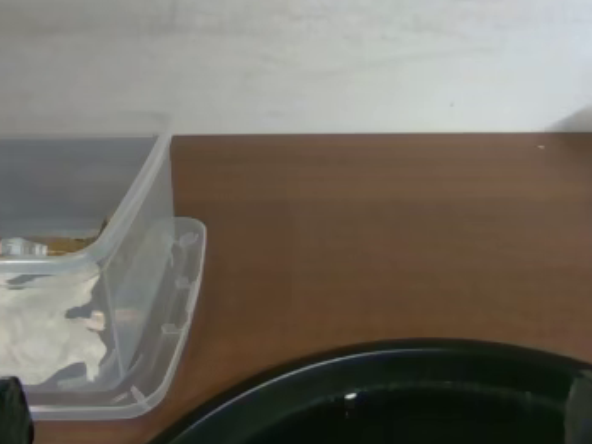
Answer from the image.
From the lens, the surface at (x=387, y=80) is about 0.585 metres away.
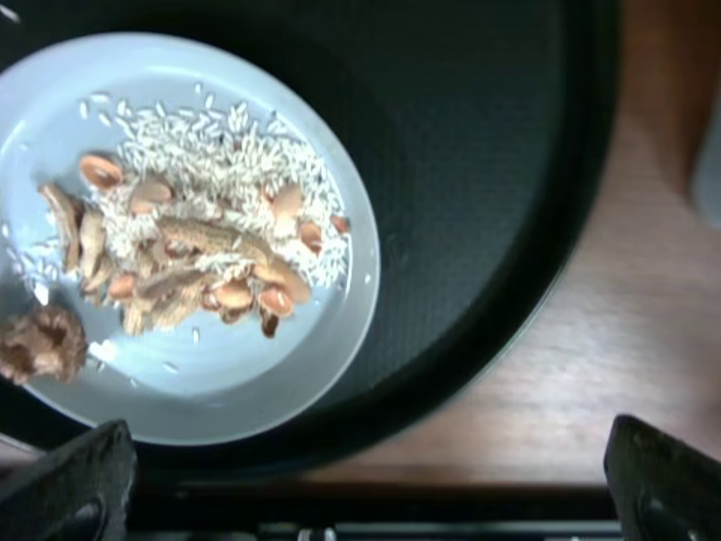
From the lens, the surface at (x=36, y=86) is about 0.198 metres away.
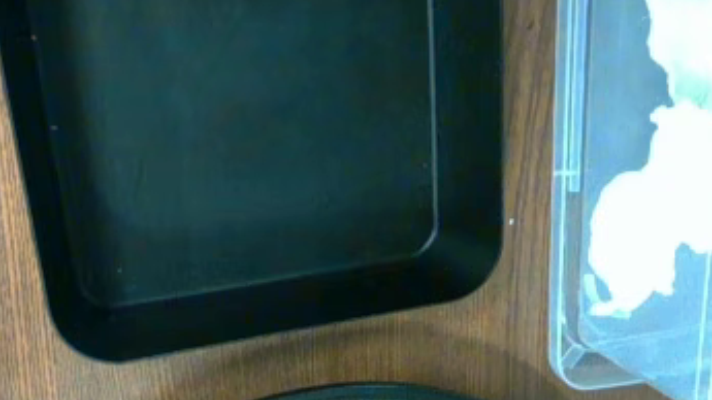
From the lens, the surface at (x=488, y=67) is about 0.305 metres away.
